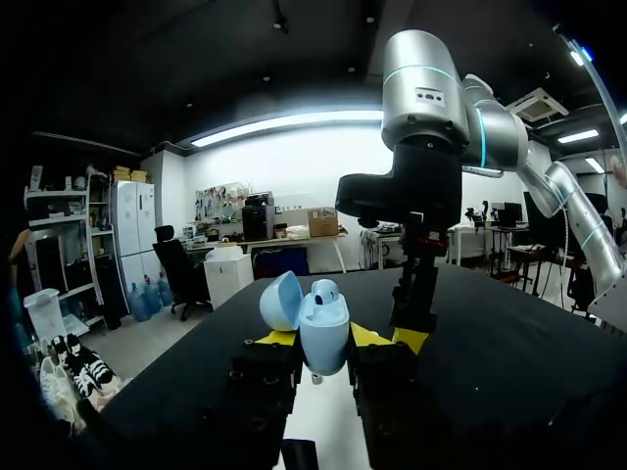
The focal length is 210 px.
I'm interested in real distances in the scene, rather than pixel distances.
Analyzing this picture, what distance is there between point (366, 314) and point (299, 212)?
270.4 centimetres

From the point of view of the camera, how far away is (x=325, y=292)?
111 millimetres

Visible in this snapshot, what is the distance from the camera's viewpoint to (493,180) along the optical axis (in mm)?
2651

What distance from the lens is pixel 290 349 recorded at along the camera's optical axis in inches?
3.15

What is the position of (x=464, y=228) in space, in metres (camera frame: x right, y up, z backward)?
(1.912, 0.250, -2.424)

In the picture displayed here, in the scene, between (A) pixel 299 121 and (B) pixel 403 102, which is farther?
(A) pixel 299 121

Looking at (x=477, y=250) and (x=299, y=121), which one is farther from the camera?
(x=477, y=250)

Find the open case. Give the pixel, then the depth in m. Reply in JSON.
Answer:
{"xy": [320, 324], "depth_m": 0.089}

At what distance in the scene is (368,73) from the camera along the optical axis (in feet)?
7.243

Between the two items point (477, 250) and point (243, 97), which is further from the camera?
point (477, 250)

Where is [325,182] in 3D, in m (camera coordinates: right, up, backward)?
(-0.030, 0.950, -2.973)

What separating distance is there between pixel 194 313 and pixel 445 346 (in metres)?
2.667

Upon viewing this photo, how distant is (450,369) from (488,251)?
3.671m

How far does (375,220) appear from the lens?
181 millimetres

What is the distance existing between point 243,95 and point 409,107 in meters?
3.482

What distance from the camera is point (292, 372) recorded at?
0.070 meters

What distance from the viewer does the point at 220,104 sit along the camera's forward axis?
2.427 metres

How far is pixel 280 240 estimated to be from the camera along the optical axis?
2464mm
